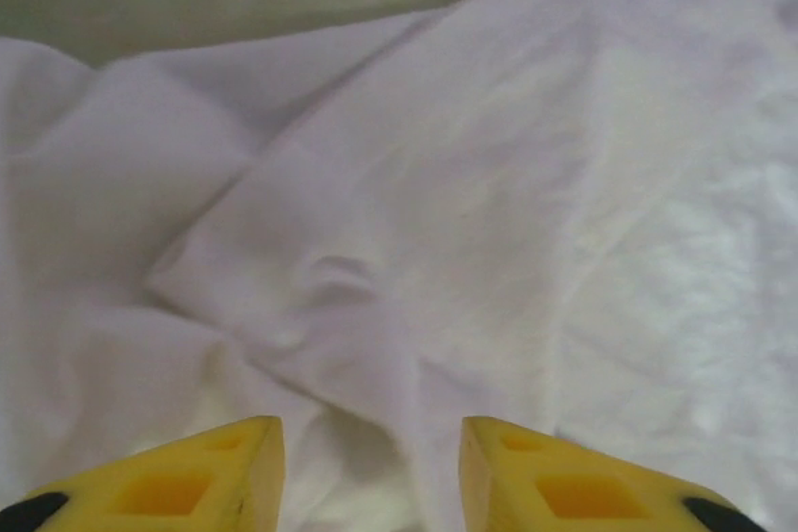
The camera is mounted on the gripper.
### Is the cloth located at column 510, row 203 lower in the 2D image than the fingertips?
No.

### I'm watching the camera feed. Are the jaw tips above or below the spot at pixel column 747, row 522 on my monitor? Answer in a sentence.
In the picture, the jaw tips are above the spot at pixel column 747, row 522.

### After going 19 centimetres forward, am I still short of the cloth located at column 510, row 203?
no

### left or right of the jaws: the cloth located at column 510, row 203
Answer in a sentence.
The cloth located at column 510, row 203 lies to the gripper's right.

